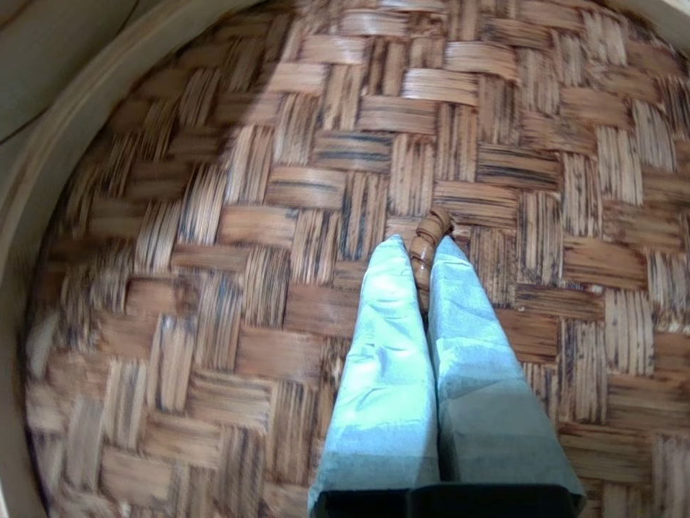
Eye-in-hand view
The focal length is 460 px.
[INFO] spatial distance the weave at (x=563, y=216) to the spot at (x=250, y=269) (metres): 0.107
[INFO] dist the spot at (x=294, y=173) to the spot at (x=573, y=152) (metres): 0.099
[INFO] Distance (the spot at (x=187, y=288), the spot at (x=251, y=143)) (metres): 0.057
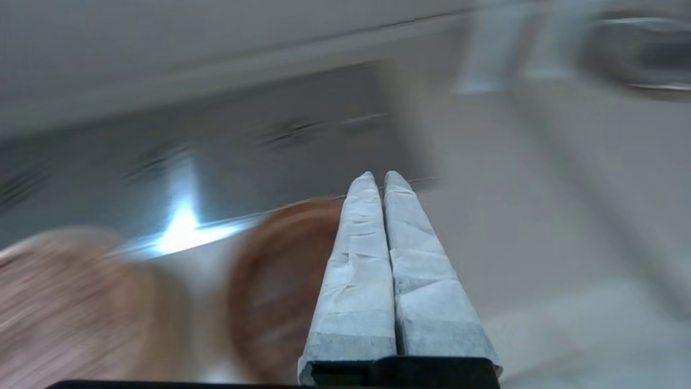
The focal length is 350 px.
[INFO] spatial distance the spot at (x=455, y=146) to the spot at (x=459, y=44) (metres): 0.290
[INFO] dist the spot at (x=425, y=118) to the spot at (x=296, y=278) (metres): 0.413
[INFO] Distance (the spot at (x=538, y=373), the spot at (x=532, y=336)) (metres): 0.044
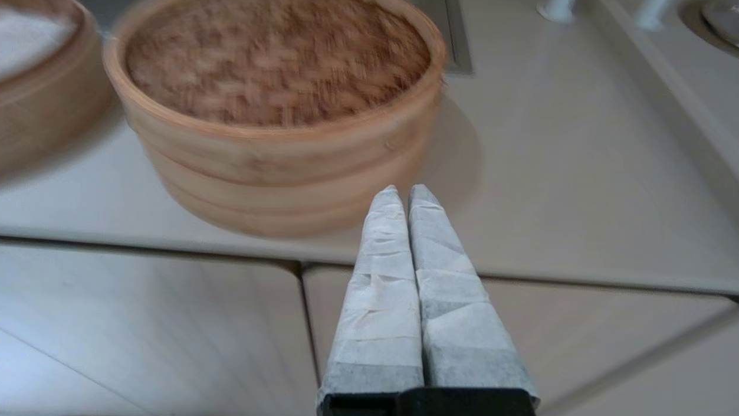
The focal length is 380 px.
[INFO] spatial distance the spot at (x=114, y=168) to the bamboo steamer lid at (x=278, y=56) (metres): 0.197
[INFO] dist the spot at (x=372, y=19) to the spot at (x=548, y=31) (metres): 0.351
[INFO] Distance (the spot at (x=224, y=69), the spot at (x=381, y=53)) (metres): 0.150
